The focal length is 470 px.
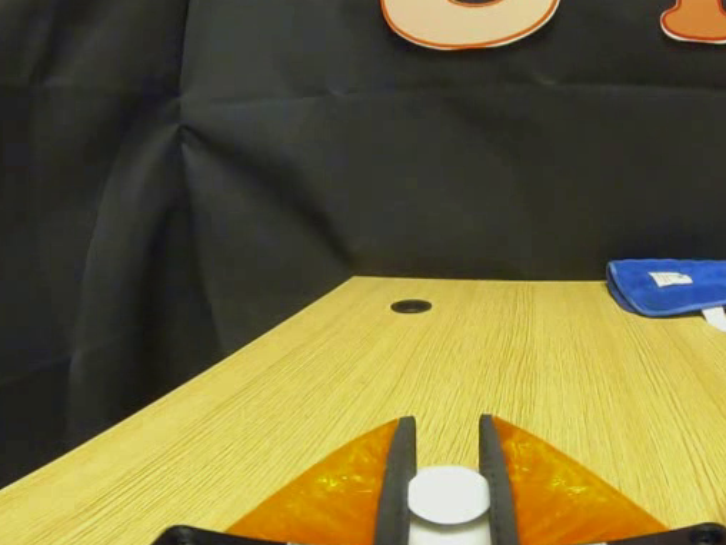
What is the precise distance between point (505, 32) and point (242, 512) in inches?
27.90

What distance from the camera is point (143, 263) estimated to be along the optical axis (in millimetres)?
620

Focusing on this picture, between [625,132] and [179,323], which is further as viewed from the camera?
[179,323]

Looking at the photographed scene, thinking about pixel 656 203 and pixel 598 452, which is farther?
pixel 656 203

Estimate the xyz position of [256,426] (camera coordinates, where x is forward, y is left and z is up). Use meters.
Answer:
(0.349, 0.090, -0.143)

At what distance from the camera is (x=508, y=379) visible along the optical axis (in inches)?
16.34

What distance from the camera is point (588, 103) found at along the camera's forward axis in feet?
1.811

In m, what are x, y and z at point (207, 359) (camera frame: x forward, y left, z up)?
(0.781, 0.282, -0.180)

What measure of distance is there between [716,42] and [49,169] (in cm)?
90.1

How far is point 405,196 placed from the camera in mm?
734

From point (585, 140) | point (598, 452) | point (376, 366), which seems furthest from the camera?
point (585, 140)

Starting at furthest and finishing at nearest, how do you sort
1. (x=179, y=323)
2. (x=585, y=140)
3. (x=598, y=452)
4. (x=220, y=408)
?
(x=179, y=323)
(x=585, y=140)
(x=220, y=408)
(x=598, y=452)

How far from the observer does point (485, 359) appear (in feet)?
1.520

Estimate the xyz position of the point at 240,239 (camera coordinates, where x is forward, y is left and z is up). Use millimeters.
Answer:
(763, 210, 60)

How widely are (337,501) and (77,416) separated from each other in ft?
1.840

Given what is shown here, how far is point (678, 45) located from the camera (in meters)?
0.450

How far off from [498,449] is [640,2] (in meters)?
0.682

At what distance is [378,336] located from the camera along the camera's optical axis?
1.809ft

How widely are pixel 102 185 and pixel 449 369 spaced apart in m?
0.503

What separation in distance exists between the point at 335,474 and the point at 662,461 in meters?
0.266

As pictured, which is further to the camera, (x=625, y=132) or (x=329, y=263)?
(x=329, y=263)

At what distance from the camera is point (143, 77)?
0.563 meters

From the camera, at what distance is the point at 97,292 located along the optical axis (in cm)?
53.9
